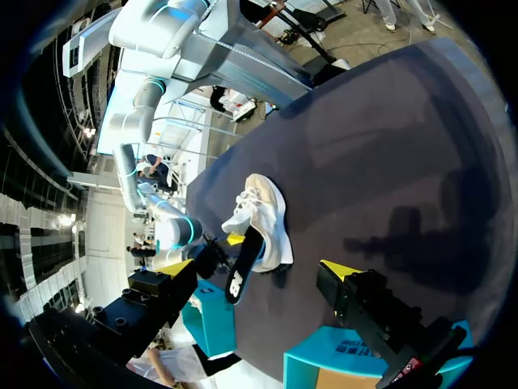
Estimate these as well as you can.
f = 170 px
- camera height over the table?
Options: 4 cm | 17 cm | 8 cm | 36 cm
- 36 cm
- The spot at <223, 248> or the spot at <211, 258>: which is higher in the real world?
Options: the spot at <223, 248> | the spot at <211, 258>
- the spot at <211, 258>
